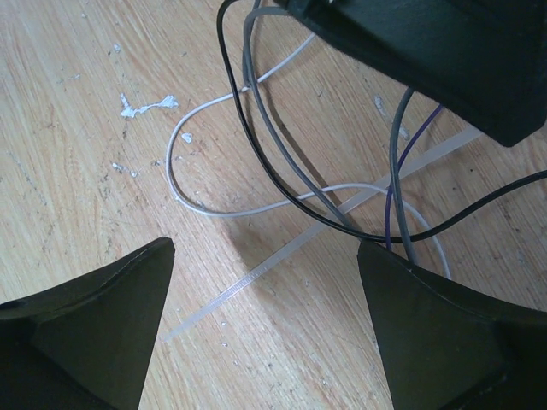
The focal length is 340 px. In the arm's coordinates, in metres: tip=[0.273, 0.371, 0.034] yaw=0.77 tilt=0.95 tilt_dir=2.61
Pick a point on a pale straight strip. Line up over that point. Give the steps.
Pale straight strip: pixel (456, 141)
Spot straight below the gripper: (280, 243)
Offset right in the picture ≈ 0.081 m
Offset up in the picture ≈ 0.047 m
Picture right, in the arm's axes = (cos(yaw), sin(yaw)) = (cos(0.77), sin(0.77)) = (0.718, 0.696)
Picture up, in the arm's axes = (-sin(yaw), cos(yaw)) = (-0.696, 0.718)
Move = offset right × picture right + offset up × picture up = 0.081 × (0.718, 0.696) + 0.047 × (-0.696, 0.718) = (0.025, 0.090) m
Target = tip + move = (0.273, 0.371) + (0.025, 0.090) = (0.298, 0.461) m
Distance to move = √(0.025² + 0.090²) = 0.093 m
Lined up to begin with (within 0.02 m)? 0.093 ≥ 0.02, so no
